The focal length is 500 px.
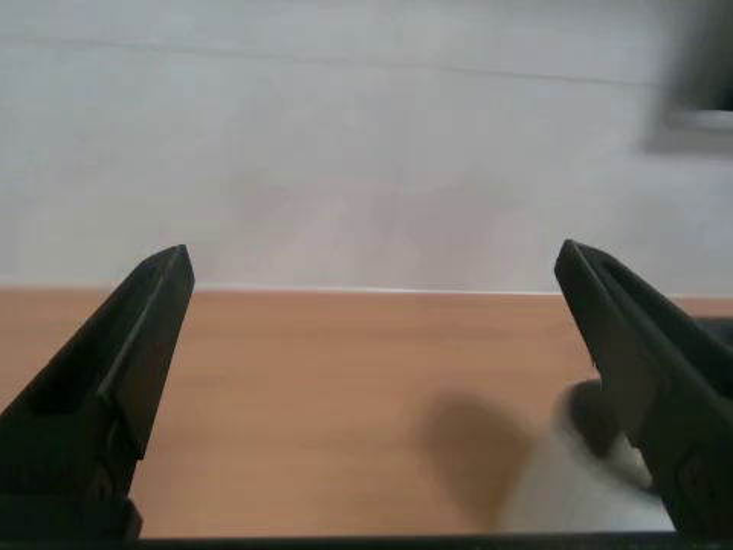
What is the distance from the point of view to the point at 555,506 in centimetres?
43.0

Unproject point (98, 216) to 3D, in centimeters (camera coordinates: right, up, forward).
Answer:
(-43.9, 9.6, 77.9)

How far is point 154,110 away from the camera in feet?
2.297

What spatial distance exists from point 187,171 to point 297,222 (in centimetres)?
19.3

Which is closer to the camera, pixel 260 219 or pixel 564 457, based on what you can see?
pixel 564 457

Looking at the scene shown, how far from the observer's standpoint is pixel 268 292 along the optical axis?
0.864 m

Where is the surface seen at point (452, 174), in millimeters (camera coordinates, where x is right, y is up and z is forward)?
(140, 164, 821)

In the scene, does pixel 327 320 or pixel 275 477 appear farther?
pixel 327 320

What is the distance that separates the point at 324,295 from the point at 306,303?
0.042m

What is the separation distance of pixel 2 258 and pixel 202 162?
1.306ft

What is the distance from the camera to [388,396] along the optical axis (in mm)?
696

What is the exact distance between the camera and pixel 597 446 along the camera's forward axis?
0.413 m

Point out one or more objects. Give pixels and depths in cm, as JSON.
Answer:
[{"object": "holder", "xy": [571, 474], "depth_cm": 40.7}]

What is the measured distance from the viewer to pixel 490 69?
73.6cm

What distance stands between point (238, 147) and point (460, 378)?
1.594ft

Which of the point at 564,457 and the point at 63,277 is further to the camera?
the point at 63,277

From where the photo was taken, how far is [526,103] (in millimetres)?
771

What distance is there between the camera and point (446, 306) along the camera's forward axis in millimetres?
910
